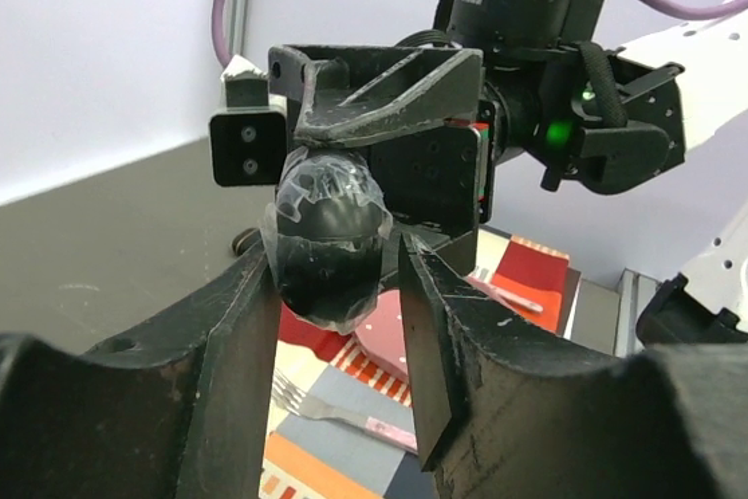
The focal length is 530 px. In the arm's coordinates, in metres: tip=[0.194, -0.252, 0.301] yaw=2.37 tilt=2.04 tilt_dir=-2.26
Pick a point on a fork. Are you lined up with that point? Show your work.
Fork: pixel (288, 395)
Going straight down, the gripper lands at: (338, 247)
Offset right in the picture ≈ -0.009 m
Offset up in the picture ≈ 0.214 m, ignoring height (the point only appears below the landing spot because of the viewpoint)
Picture right, in the arm's axes = (cos(yaw), sin(yaw)) = (cos(2.37), sin(2.37)) = (-0.717, 0.697)
Picture up, in the arm's axes = (-sin(yaw), cos(yaw)) = (-0.697, -0.717)
Move = offset right × picture right + offset up × picture up = -0.009 × (-0.717, 0.697) + 0.214 × (-0.697, -0.717) = (-0.143, -0.160) m
New position = tip + move = (0.194, -0.252) + (-0.143, -0.160) = (0.051, -0.412) m
Length of the move = √((-0.143)² + (-0.160)²) = 0.215 m
Lined up (within 0.02 m)? 0.215 ≥ 0.02, so no
